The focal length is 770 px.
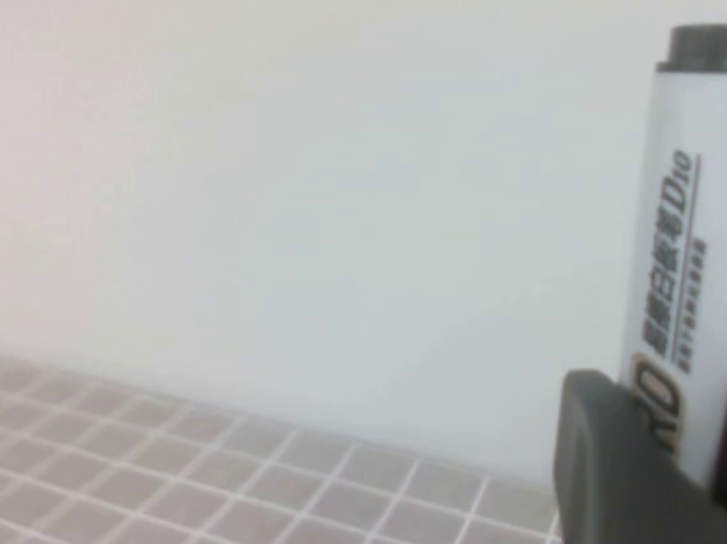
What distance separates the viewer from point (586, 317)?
460mm

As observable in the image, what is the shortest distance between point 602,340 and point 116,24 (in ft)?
1.280

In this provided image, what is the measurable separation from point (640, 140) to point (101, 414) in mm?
465

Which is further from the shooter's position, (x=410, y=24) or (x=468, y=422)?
(x=468, y=422)

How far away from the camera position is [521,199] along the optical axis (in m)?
0.455

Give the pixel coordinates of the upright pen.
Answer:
(695,261)

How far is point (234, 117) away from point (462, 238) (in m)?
0.178

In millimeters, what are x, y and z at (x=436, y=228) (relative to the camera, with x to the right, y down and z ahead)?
(46, -27, 486)

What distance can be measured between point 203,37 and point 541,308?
28.4 cm

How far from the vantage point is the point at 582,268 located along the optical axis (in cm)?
45.1

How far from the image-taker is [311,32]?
0.482m

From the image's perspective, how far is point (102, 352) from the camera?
2.191 feet

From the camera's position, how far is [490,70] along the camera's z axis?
0.441 metres

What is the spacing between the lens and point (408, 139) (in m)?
0.475

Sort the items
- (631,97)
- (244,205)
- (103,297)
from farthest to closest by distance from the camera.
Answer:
(103,297), (244,205), (631,97)

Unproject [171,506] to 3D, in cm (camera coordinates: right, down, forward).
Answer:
(-12.8, 15.7, 51.5)

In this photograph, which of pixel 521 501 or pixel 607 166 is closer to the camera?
pixel 607 166

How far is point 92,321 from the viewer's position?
0.660m
